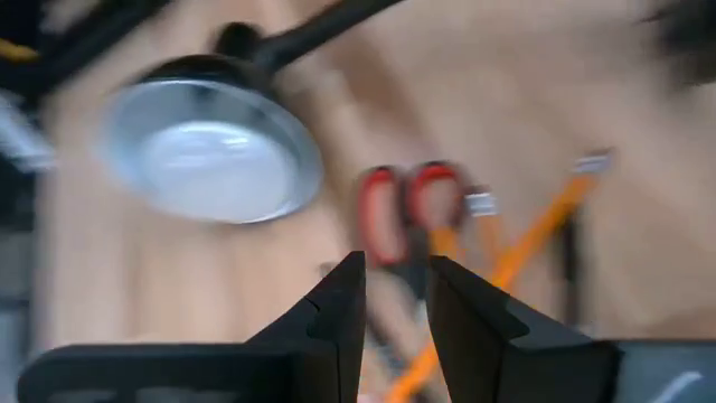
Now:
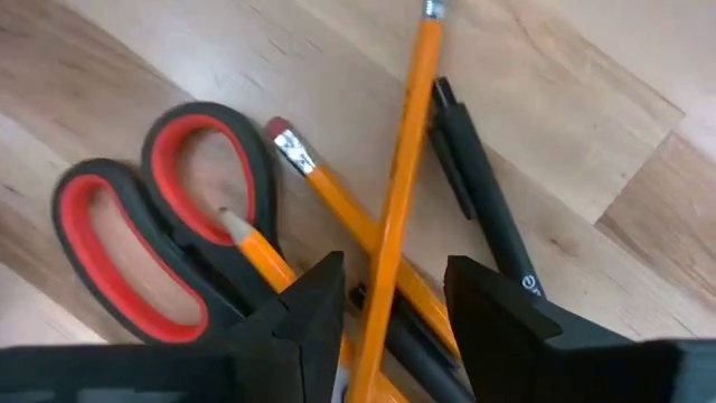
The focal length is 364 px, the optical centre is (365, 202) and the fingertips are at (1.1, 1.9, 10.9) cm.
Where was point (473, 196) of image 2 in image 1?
[571, 267]
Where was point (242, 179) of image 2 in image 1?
[452, 202]
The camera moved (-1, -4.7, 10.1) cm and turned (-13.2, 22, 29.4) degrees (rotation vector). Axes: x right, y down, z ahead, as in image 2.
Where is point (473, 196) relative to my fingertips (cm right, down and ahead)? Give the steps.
Same point in image 1: (571, 267)
Lens distortion: small
Corrected for the turn = (571, 267) rotated by (13.2, -22, -29.4) degrees = (404, 118)
Parallax in y = 118 - 196 = -78 px
Pixels from centre = 118 - 202 = -84 px
Depth = (focal length × move down - pixels from centre × move ahead) / parallax = (364 × (-4.7) - (-84) × 10.1) / (-78) = (-1710.8 - (-848.4)) / (-78) = -862.4 / (-78) = 11.1 cm
Right of the camera = (x - centre x) × depth / focal length = (473 - 365) × 11.1 / 364 = 3.3 cm
Down from the camera = (y - centre y) × depth / focal length = (196 - 202) × 11.1 / 364 = -0.2 cm
From the fingertips = (right, down, depth) - fingertips = (3.3, -0.2, 11.1) - (1.1, 1.9, 10.9) = (2.2, -2.1, 0.2) cm
Between the fingers? no
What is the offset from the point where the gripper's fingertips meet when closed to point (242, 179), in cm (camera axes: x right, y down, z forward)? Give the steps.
Same point in image 1: (452, 202)
Lens distortion: small
Corrected for the turn = (452, 202) rotated by (13.2, -22, -29.4) degrees = (283, 112)
Parallax in y = 112 - 179 = -67 px
Pixels from centre = 112 - 202 = -90 px
Depth = (focal length × move down - pixels from centre × move ahead) / parallax = (364 × (-4.7) - (-90) × 10.1) / (-67) = (-1710.8 - (-909)) / (-67) = -801.8 / (-67) = 12.0 cm
Right of the camera = (x - centre x) × depth / focal length = (242 - 365) × 12.0 / 364 = -4.1 cm
Down from the camera = (y - centre y) × depth / focal length = (179 - 202) × 12.0 / 364 = -0.8 cm
From the fingertips = (right, down, depth) - fingertips = (-4.1, -0.8, 12.0) - (1.1, 1.9, 10.9) = (-5.2, -2.7, 1.1) cm
Between the fingers? no
